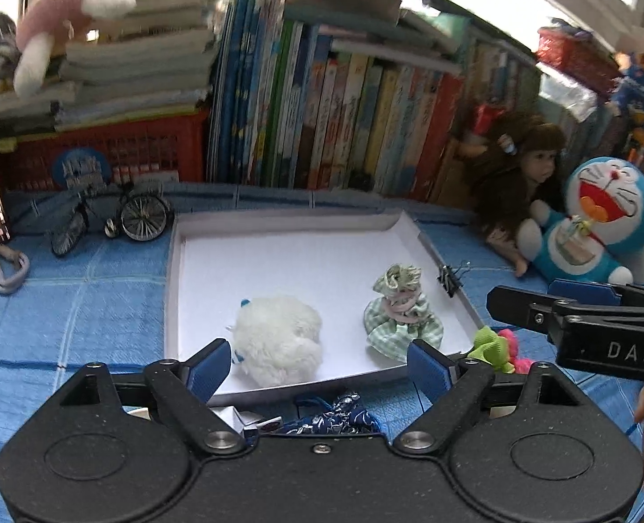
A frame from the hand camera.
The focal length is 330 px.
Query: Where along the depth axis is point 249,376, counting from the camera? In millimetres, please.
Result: 266 millimetres
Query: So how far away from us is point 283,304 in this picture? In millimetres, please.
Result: 288 millimetres
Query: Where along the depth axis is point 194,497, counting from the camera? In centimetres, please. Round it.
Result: 4 centimetres
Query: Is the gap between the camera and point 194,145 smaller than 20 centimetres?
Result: no
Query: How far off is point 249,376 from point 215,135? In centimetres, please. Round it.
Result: 31 centimetres
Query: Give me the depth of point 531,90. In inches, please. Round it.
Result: 19 inches
